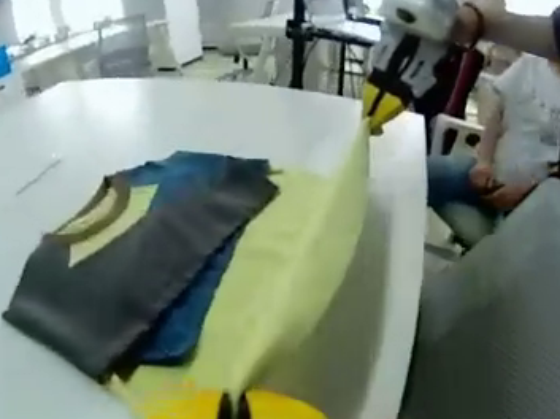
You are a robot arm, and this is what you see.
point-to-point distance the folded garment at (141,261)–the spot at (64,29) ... 5.577m
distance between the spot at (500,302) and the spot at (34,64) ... 3.077m
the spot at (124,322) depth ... 0.243m
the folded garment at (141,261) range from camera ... 0.301m
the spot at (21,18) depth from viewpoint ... 4.237m
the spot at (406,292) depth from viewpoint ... 0.299m
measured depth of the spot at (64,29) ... 3.868m
